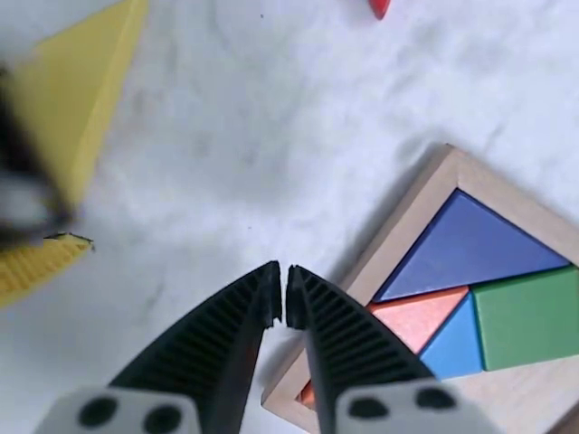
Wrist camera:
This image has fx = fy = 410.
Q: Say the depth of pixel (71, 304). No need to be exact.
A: Roughly 16cm from the viewpoint.
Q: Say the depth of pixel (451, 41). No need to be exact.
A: Roughly 13cm from the viewpoint.
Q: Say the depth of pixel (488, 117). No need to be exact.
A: Roughly 14cm from the viewpoint.
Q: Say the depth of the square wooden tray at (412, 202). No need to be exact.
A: Roughly 13cm from the viewpoint.
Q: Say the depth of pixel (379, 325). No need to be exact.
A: Roughly 10cm from the viewpoint.
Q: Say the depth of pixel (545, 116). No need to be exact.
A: Roughly 13cm from the viewpoint.
